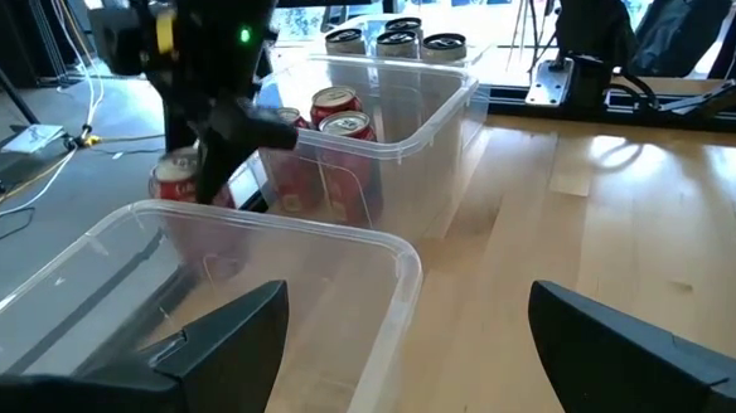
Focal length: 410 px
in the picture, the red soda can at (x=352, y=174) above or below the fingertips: above
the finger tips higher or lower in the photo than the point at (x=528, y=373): higher
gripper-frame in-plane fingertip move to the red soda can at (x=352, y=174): left by 0.8 in; down by 1.1 in
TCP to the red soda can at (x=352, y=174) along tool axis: 11.3 in
